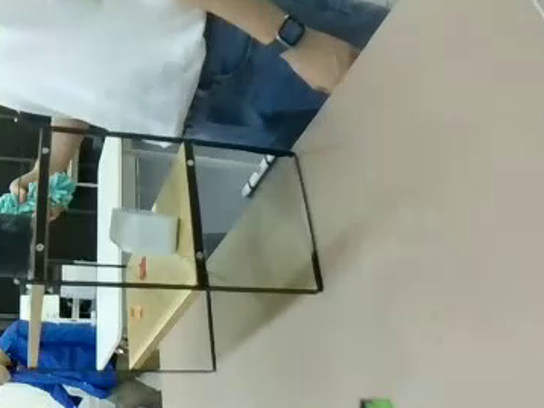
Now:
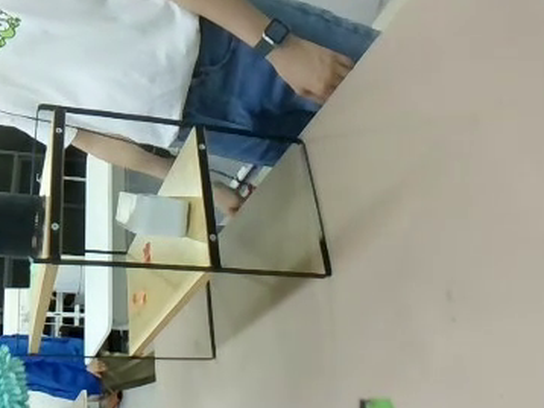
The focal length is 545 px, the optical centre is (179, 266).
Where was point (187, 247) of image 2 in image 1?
[177, 264]
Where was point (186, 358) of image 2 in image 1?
[187, 370]
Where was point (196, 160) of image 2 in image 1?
[185, 177]
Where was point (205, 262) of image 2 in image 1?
[193, 281]
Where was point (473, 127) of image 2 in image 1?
[460, 140]
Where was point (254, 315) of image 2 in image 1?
[251, 329]
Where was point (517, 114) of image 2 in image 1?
[504, 127]
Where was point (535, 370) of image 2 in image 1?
[520, 396]
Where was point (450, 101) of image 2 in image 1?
[437, 113]
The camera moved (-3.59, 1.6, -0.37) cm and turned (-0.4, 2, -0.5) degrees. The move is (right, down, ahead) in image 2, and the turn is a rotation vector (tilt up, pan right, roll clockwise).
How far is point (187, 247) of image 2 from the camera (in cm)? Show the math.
Match in image 1: (177, 264)
Lens distortion: small
Without the rotation = (177, 264) rotated by (0.4, -2, 0.5) degrees = (158, 260)
Shift in x = 158 - 187 = -29 px
Pixels from centre = 158 - 179 = -21 px
Depth = (focal length × move right - pixels from centre × move ahead) / shift = (545 × (-3.59) - (-21) × (-0.37)) / (-29) = (-1956.55 - 7.77) / (-29) = -1964.32 / (-29) = 67.7 cm
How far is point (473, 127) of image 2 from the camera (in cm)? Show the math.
Match in image 1: (460, 140)
Lens distortion: too large to triangulate
Estimated depth ≈ 43.0 cm
